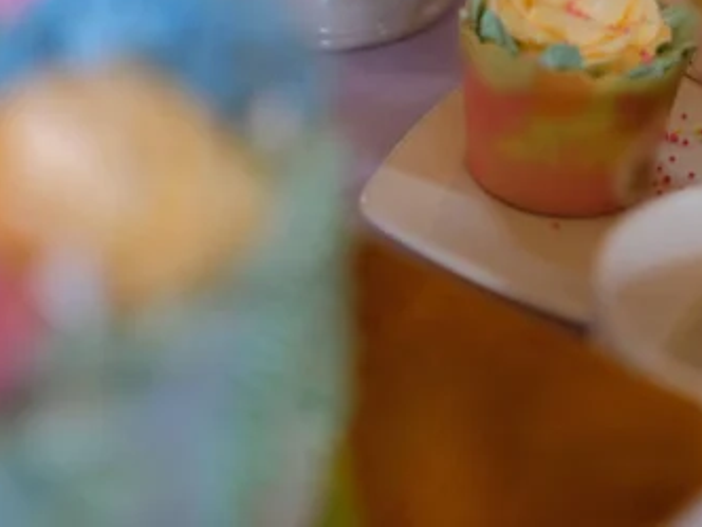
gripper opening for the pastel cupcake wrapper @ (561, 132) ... 53mm.
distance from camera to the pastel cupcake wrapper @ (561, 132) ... 618mm.
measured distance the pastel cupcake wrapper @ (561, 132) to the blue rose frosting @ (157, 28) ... 207mm.
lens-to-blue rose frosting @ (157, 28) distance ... 429mm.
